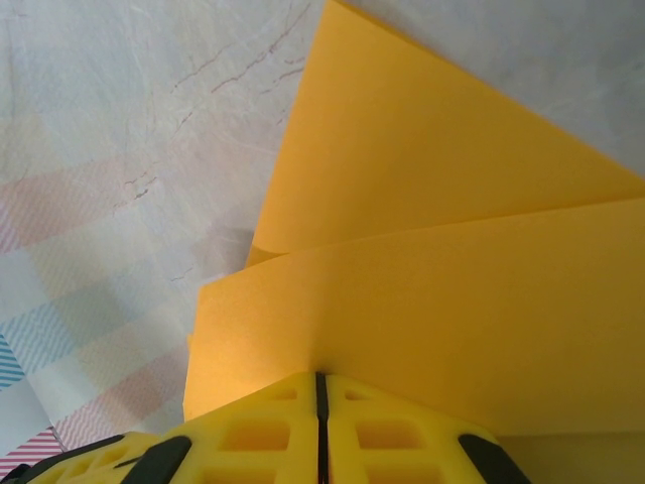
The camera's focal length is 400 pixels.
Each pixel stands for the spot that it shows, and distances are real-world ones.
Operator: From the spot at 130,170, how far is the spot at 536,436? No need to be exact. Say it as you would aloud.
Robot: eleven centimetres
Operator: Which sits in front relative to the camera, the spot at 536,436 or the spot at 130,170?
Robot: the spot at 536,436
Operator: Along the viewing direction, how far away is the spot at 263,170? No need to be exact. Say it as you would aloud.
Robot: eight centimetres
Operator: I'm wondering how far the spot at 226,191 is from the spot at 461,103. No need to be exact. Say it as you would aloud.
Robot: six centimetres
Operator: How far does the spot at 107,115 lie from the point of view of this shot? No need to be exact. Say it as you would aloud.
Robot: eleven centimetres
Operator: Next, the distance between the spot at 107,115 and the spot at 318,324. No need to be exact. Say it as you would aloud.
Robot: eight centimetres
Operator: Distance from camera to the spot at 226,191: does it exceed 5 centimetres?
Robot: yes
Operator: the depth at the spot at 461,103? No need to be exact. Say it as you would aloud.
Robot: five centimetres
